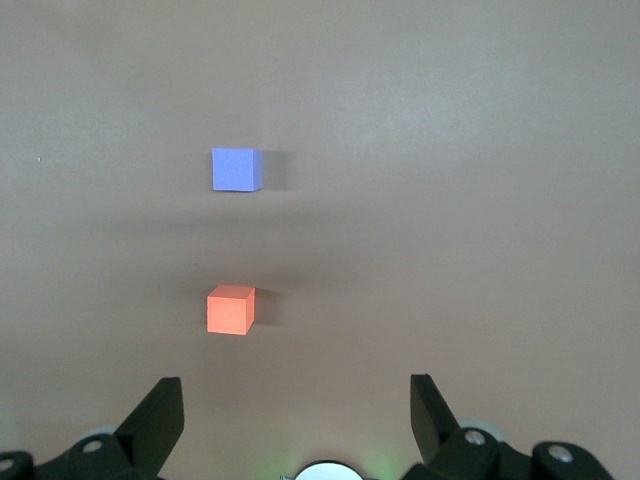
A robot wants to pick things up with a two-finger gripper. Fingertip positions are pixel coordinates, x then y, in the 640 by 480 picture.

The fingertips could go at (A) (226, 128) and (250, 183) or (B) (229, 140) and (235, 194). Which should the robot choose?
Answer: B

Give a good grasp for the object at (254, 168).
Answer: [[238, 194], [239, 141]]

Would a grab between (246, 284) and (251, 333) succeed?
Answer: Yes

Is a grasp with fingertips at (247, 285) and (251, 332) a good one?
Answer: Yes

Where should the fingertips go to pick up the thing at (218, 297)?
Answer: [[206, 308], [259, 315]]

